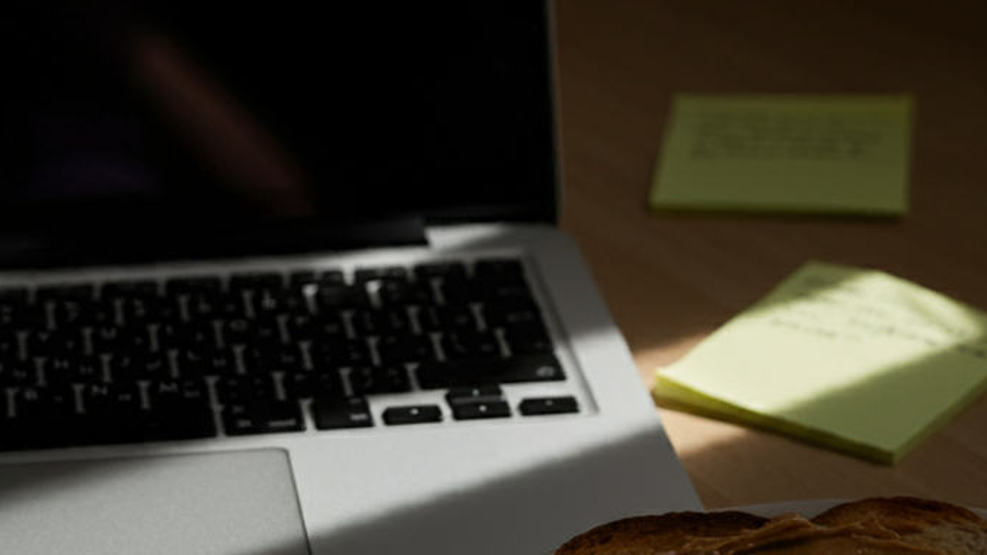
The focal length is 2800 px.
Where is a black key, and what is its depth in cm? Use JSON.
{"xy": [489, 372], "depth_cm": 71.7}
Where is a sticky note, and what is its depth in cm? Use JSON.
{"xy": [849, 361], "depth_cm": 77.1}
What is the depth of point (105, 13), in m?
0.780
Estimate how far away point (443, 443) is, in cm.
69.1
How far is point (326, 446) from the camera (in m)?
0.688
